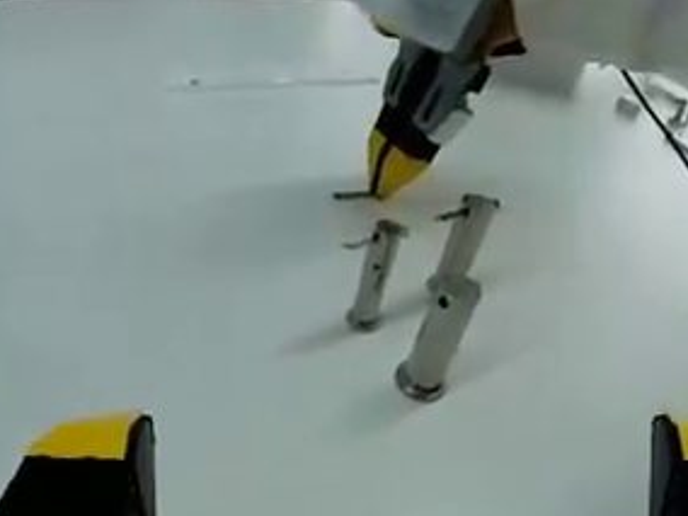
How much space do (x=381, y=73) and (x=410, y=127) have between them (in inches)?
14.78

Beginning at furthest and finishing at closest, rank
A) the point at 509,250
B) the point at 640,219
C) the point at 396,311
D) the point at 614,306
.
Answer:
the point at 640,219, the point at 509,250, the point at 614,306, the point at 396,311

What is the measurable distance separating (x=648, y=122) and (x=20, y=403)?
106.0 centimetres

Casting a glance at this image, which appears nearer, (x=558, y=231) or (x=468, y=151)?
(x=558, y=231)

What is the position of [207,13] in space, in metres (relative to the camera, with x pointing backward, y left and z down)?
(-0.822, 0.255, -0.429)

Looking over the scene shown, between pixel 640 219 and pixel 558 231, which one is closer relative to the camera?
pixel 558 231

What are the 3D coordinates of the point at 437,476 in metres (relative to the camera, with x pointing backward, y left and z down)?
(-0.211, -0.039, 0.098)

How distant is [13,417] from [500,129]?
58.3 cm

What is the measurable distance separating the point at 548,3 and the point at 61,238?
33.9 centimetres

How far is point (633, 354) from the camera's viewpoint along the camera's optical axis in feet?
0.97

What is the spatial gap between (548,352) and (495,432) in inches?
3.04

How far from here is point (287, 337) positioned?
0.26 meters

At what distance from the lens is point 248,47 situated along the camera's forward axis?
0.68 m

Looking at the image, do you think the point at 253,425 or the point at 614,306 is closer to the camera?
the point at 253,425

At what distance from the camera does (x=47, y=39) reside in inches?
22.67

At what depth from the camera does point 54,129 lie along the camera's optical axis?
38.7cm

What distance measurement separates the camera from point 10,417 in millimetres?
184

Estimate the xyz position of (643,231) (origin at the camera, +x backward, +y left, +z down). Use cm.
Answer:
(-44.6, -29.5, -2.0)

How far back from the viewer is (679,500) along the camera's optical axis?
71mm

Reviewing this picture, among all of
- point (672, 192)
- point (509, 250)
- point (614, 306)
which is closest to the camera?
point (614, 306)

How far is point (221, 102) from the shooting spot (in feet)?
1.63

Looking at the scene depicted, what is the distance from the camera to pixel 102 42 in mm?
598

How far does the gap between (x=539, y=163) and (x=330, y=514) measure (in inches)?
18.02
